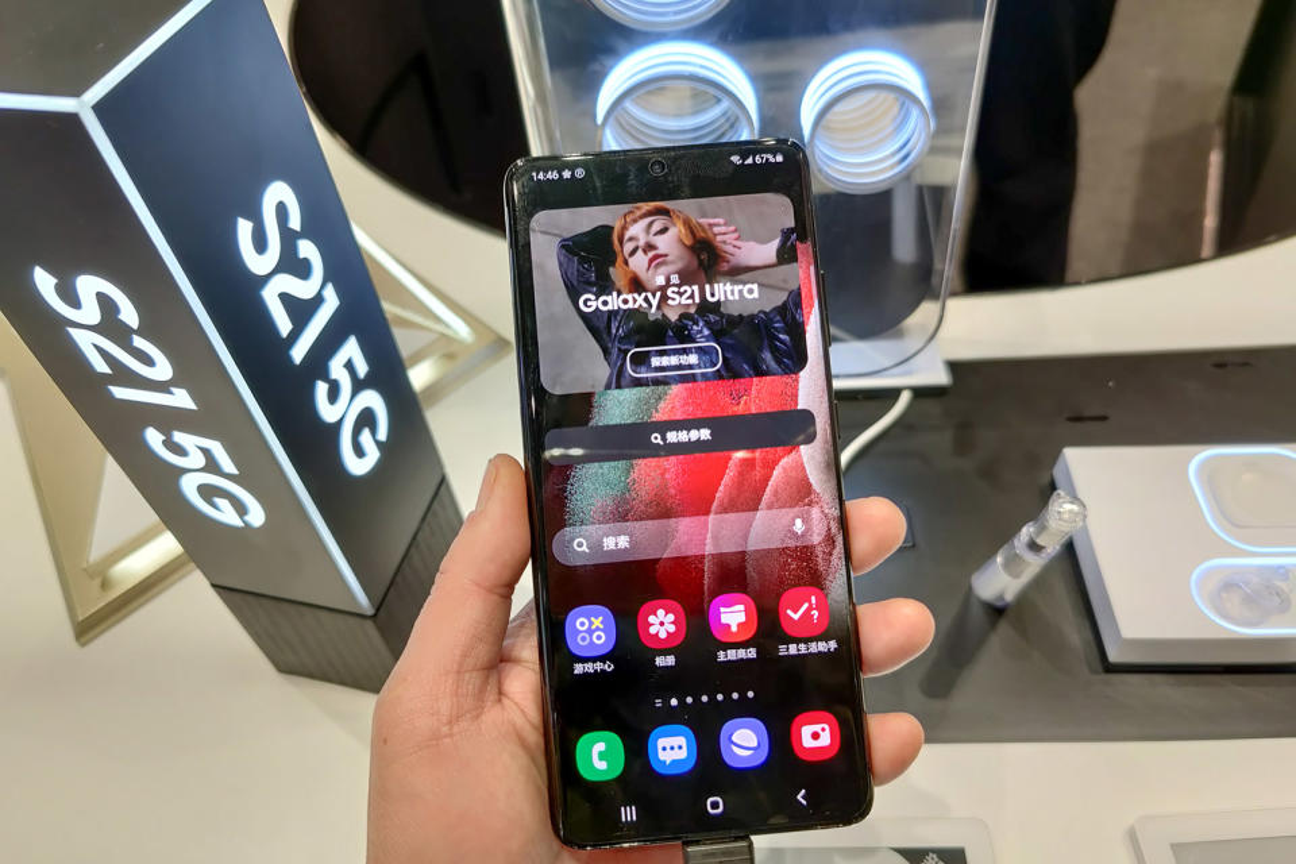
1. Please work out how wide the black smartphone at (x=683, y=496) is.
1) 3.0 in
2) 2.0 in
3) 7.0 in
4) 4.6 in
1)
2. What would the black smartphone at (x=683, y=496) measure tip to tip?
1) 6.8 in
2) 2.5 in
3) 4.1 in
1)
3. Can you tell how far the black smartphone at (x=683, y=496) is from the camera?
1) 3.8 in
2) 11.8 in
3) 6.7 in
2)
